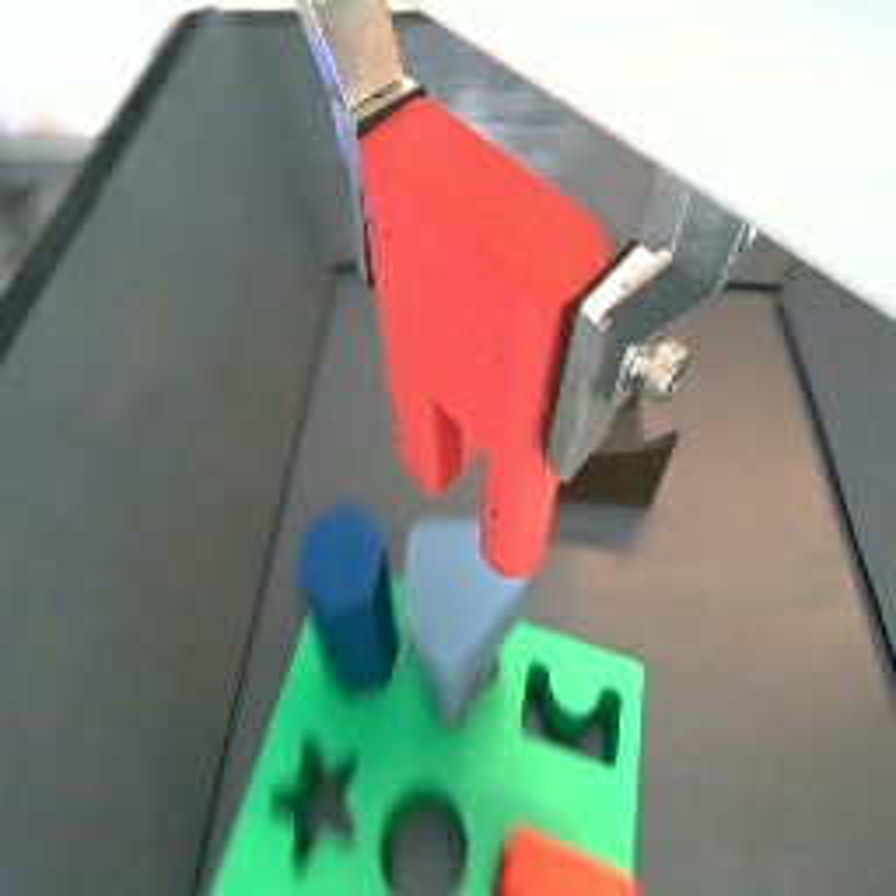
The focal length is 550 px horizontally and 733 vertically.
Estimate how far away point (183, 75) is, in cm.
52.0
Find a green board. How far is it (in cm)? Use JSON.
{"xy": [390, 747], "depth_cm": 34.6}
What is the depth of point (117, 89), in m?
0.708
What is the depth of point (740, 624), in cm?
42.9
